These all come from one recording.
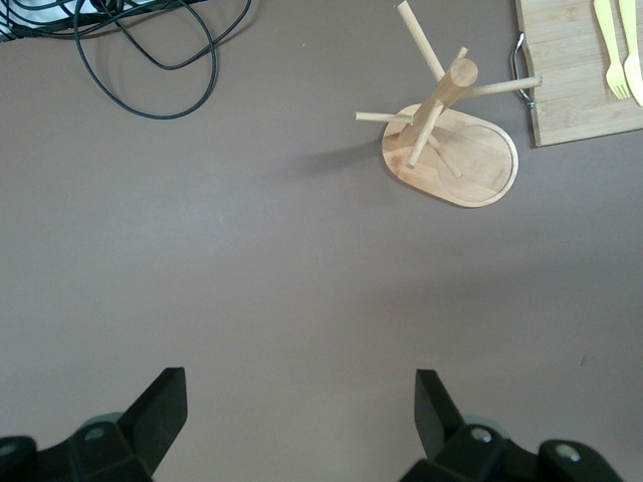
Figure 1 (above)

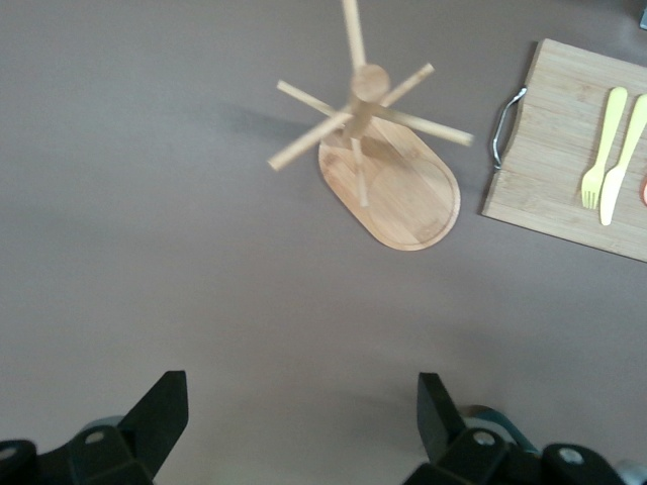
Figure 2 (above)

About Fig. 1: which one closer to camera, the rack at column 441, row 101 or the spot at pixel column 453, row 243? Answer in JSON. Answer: {"value": "rack at column 441, row 101"}
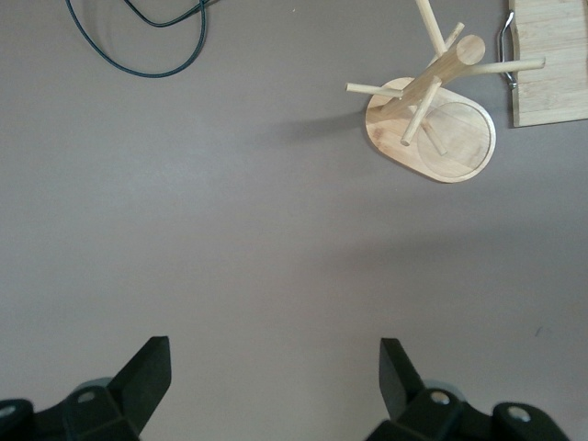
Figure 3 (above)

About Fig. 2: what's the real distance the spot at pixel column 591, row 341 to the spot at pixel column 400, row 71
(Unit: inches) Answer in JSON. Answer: {"value_in": 18.8}
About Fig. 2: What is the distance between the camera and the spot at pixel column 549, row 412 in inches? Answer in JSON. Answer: {"value_in": 23.1}
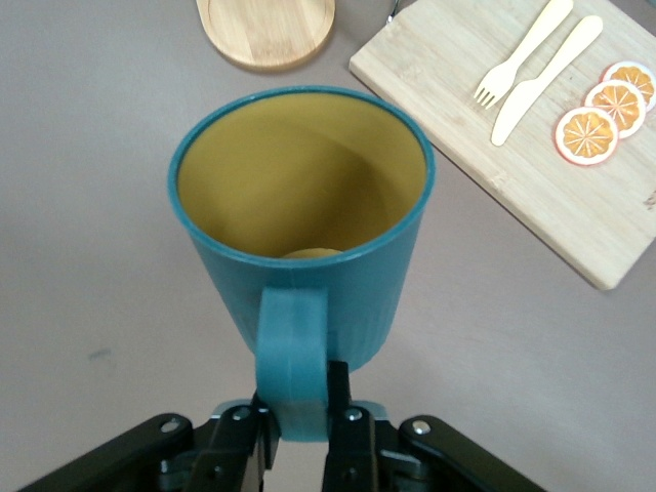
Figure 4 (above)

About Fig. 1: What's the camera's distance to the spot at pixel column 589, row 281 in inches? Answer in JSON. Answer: {"value_in": 24.8}
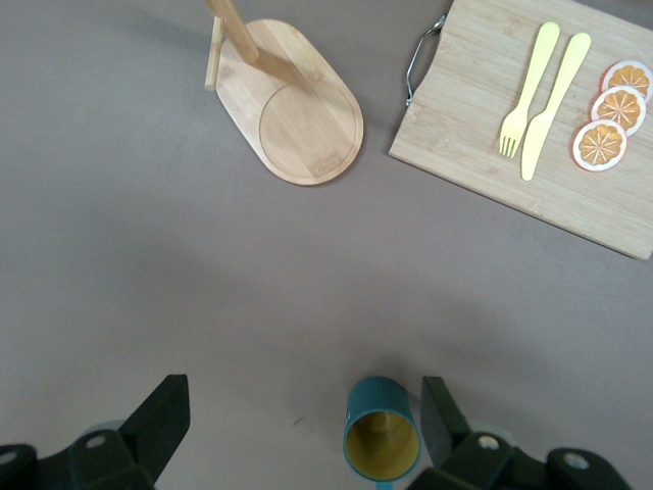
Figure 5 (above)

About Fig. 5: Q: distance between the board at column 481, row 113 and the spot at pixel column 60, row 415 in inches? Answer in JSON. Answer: {"value_in": 26.5}
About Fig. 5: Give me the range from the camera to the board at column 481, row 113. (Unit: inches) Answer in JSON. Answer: {"value_in": 18.2}
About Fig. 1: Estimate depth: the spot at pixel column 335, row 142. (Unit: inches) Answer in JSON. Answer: {"value_in": 24.7}
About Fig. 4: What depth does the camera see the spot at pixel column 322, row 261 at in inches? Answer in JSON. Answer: {"value_in": 4.1}
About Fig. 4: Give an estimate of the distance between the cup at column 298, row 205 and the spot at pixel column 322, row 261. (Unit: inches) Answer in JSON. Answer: {"value_in": 3.2}
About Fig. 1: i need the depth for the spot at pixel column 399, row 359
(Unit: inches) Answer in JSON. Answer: {"value_in": 25.5}
